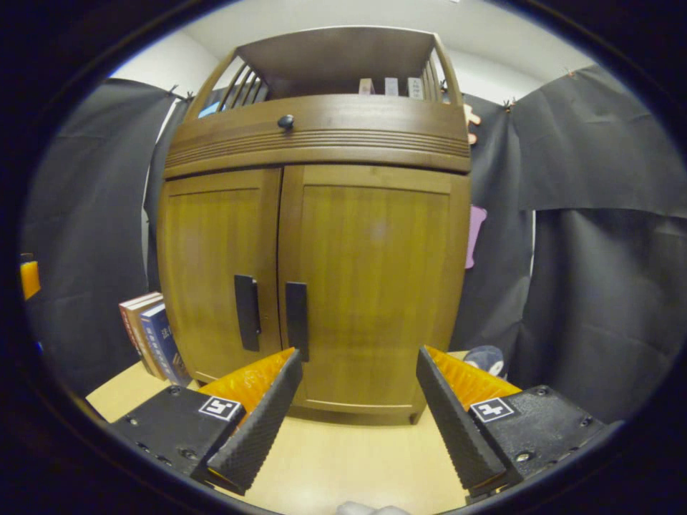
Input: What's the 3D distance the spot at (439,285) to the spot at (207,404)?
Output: Around 32.2 centimetres, point to point.
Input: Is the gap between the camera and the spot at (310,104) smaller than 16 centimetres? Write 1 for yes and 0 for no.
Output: 0
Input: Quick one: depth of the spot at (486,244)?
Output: The spot at (486,244) sits about 84.1 centimetres away.
